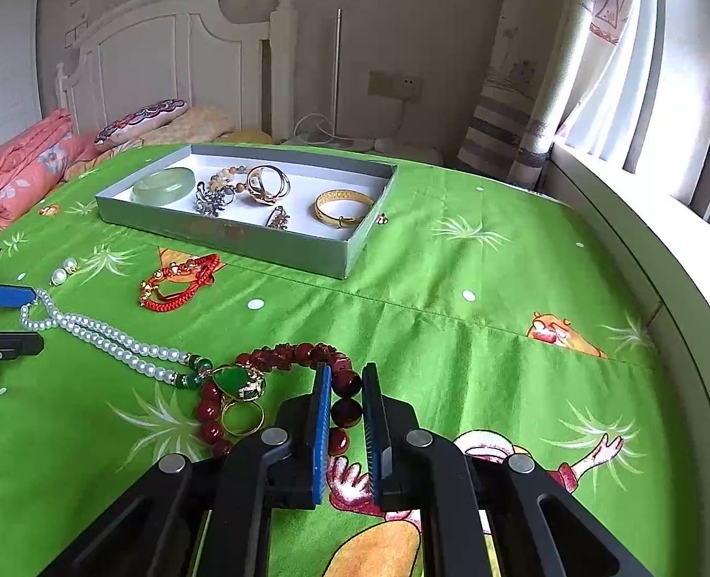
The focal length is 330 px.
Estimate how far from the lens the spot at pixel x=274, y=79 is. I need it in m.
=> approx. 0.94 m
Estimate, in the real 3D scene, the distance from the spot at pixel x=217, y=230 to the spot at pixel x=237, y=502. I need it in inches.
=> approx. 9 in
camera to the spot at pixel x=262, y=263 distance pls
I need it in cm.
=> approx. 24 cm
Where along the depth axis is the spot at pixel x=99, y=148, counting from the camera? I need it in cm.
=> approx. 82 cm
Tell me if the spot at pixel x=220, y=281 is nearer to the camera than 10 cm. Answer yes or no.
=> no
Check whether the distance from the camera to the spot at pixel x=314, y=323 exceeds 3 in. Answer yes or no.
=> yes
